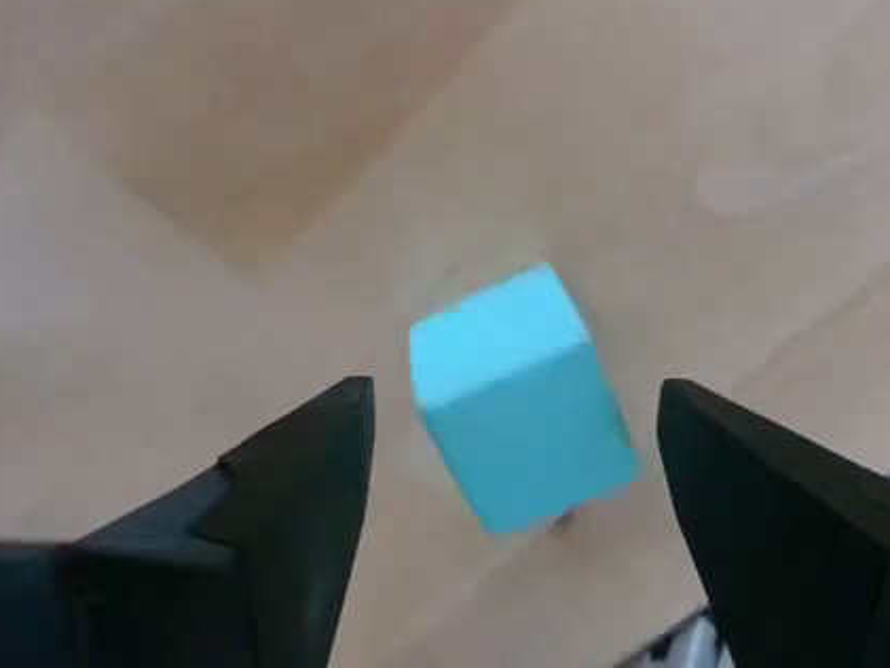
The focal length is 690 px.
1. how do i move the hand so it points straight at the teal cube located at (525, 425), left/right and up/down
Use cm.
0.0cm left; 0.3cm down
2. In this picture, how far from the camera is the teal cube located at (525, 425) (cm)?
roughly 11.2cm
